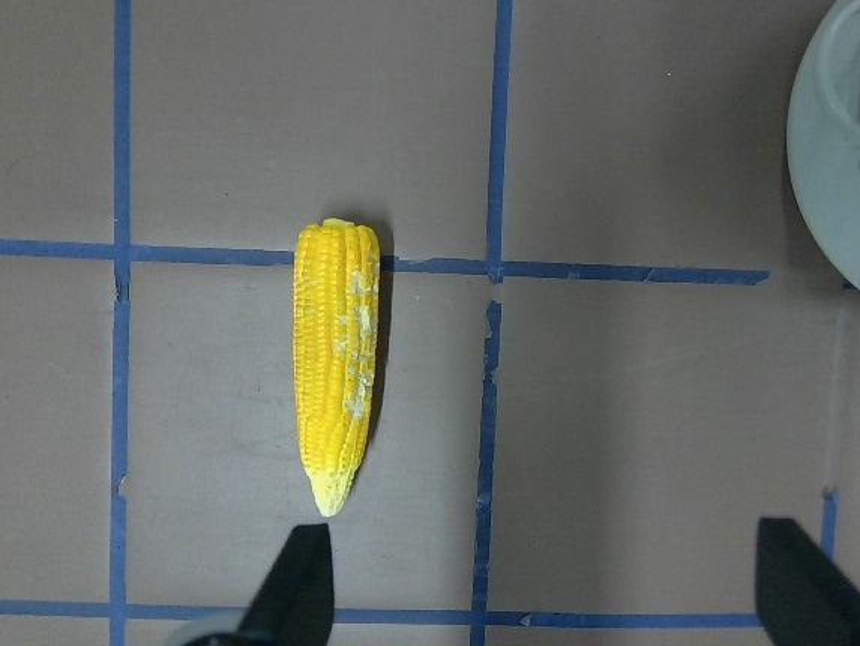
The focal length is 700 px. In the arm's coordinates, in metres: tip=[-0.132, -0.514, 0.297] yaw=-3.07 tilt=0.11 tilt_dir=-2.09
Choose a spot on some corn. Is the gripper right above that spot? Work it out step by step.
Corn: pixel (338, 251)
Going straight down, the gripper lands at: (479, 364)
Offset right in the image ≈ -0.084 m
Offset up in the image ≈ 0.075 m
Image right, in the arm's axes = (cos(yaw), sin(yaw)) = (cos(-3.07), sin(-3.07)) = (-0.997, -0.072)
Image up, in the arm's axes = (-sin(yaw), cos(yaw)) = (0.072, -0.997)
Move = offset right · image right + offset up · image up = -0.084 · (-0.997, -0.072) + 0.075 · (0.072, -0.997) = (0.089, -0.069) m
New position = tip + move = (-0.132, -0.514) + (0.089, -0.069) = (-0.043, -0.583) m
Distance to move = √(0.089² + (-0.069)²) = 0.113 m
Lined up (within 0.02 m)? 0.113 ≥ 0.02, so no
